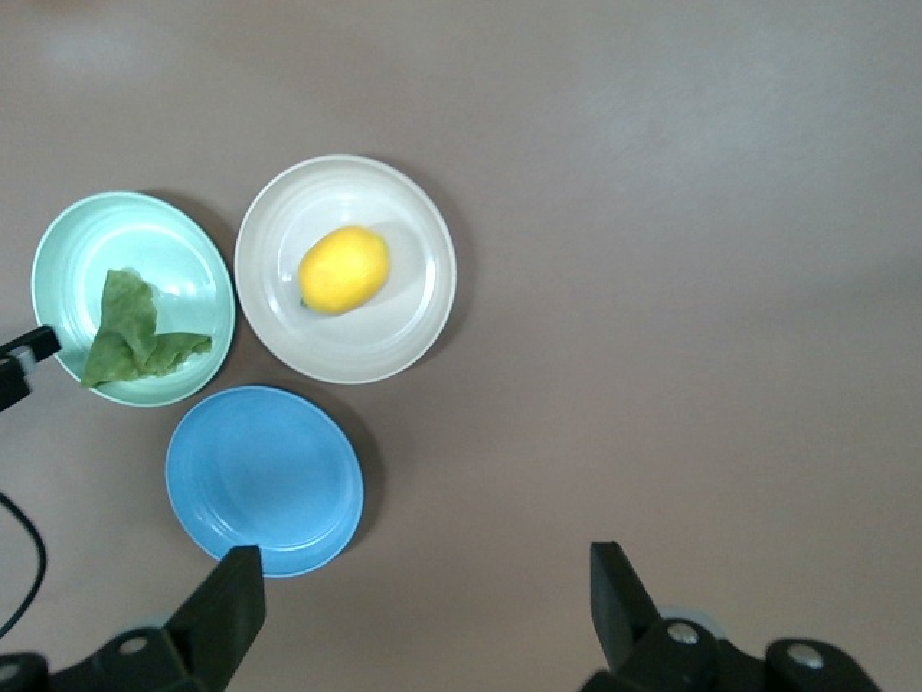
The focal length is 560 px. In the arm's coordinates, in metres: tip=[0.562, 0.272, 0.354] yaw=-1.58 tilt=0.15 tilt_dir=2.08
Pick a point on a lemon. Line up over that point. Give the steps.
Lemon: at (345, 271)
Spot straight below the gripper: (499, 341)
Gap right in the image: about -0.118 m
Gap up in the image: about 0.067 m
Image right, in the arm's axes = (cos(yaw), sin(yaw)) = (cos(-1.58), sin(-1.58)) = (-0.009, -1.000)
Image up, in the arm's axes = (-sin(yaw), cos(yaw)) = (1.000, -0.009)
Move = gap right * image right + gap up * image up = -0.118 * (-0.009, -1.000) + 0.067 * (1.000, -0.009) = (0.068, 0.117) m
Target = tip + move = (0.562, 0.272) + (0.068, 0.117) = (0.630, 0.389) m
Length of the move = sqrt(0.068^2 + 0.117^2) = 0.135 m
Lined up before the move (within 0.02 m)? 0.135 >= 0.02, so no
